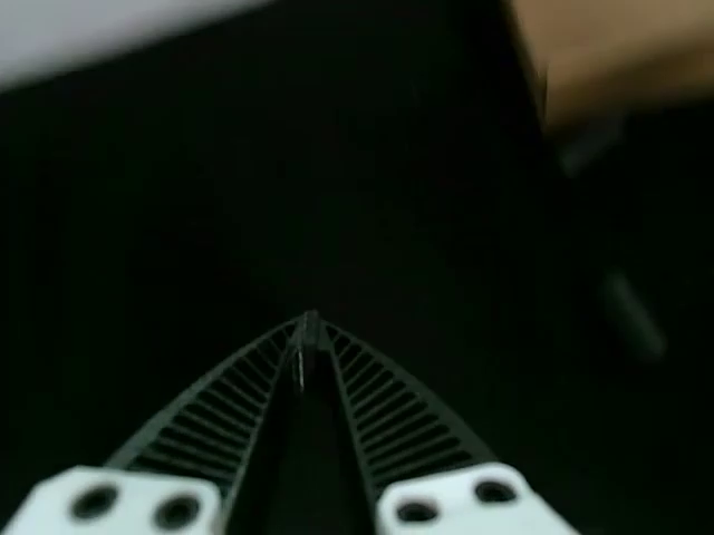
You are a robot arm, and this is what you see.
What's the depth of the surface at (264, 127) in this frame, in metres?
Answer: I'd say 0.290 m.
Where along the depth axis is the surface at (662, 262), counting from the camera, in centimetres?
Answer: 21.0 cm from the camera.
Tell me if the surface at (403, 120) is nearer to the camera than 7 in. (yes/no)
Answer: no
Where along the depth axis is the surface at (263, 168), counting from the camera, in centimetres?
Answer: 28.0 cm from the camera.
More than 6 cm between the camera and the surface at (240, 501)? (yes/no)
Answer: yes
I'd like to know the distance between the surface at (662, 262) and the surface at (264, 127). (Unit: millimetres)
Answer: Roughly 209 mm.
